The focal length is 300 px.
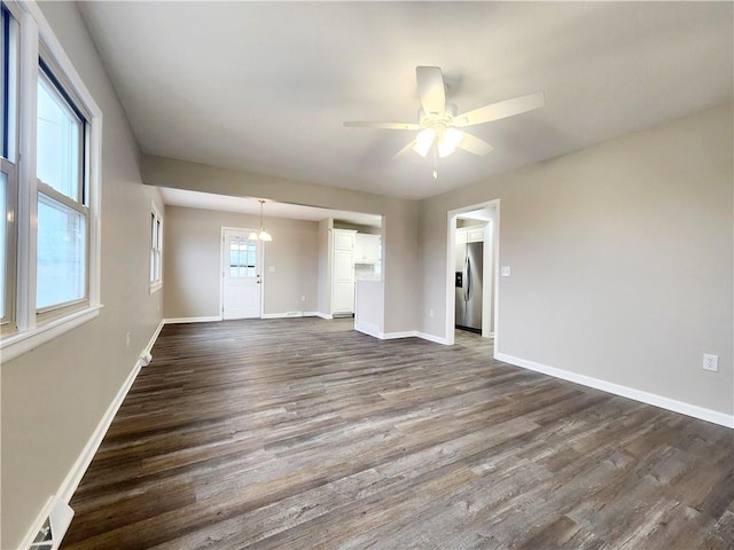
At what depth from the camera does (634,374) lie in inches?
105

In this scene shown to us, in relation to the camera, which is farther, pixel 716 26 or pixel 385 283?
pixel 385 283

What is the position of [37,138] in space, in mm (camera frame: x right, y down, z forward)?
(-1297, -539, 1192)

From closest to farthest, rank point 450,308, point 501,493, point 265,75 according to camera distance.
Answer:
1. point 501,493
2. point 265,75
3. point 450,308

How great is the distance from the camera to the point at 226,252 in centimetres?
660

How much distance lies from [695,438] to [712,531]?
40.4 inches

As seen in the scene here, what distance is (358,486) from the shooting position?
152 centimetres

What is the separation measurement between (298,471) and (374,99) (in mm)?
2474

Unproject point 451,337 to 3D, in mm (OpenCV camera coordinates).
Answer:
(1292, 958, 4648)

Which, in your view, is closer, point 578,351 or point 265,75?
point 265,75

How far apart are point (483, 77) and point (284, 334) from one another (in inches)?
182

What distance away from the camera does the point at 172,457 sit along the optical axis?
5.68ft

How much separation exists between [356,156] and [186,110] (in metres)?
1.57

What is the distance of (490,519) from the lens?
1.33 m

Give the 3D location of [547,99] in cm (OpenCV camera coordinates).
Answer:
(132, -128, 221)

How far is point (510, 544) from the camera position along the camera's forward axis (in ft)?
3.96

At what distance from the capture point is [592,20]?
1539 millimetres

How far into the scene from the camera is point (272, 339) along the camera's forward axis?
15.9 feet

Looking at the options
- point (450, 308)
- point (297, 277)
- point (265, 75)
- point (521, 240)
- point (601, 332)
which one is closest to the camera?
point (265, 75)

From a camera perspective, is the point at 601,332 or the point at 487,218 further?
the point at 487,218

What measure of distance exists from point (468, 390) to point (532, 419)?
25.1 inches

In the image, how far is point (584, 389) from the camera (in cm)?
289

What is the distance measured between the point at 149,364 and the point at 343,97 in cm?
344
